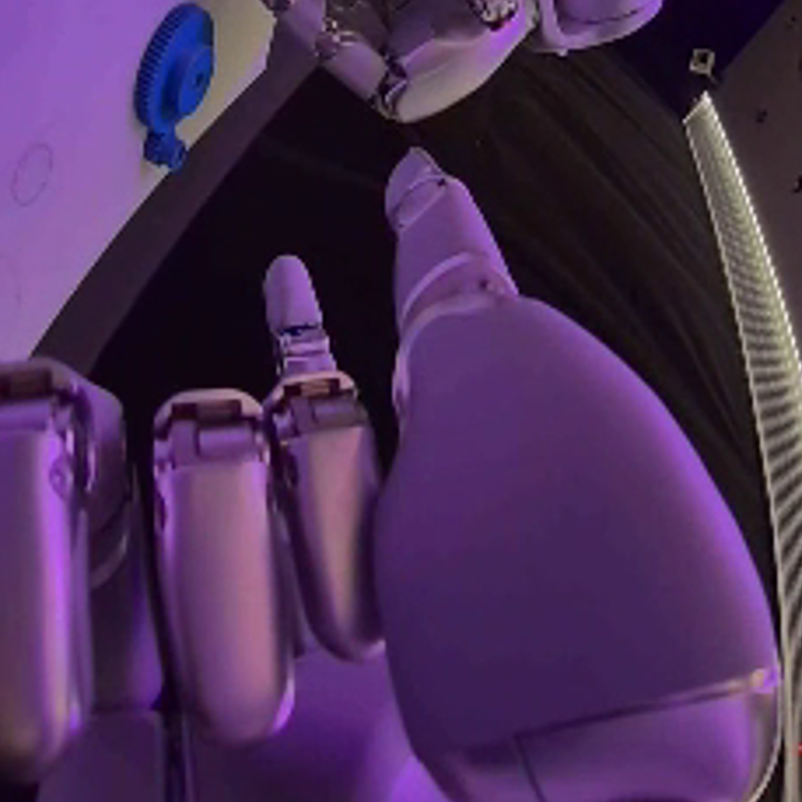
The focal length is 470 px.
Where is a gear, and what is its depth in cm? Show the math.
Location: (173, 75)
Endpoints: (147, 155), (197, 5)
Apparent size = √((197 - 147)² + (155 - 5)²) = 158 px
Physical size ≈ 7.4 cm
Distance from the camera = focal length · physical size / apparent size = 470 · 7.4 / 158 = 22.0 cm
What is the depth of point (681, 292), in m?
1.74
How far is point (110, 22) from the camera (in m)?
0.16
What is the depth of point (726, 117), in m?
2.42
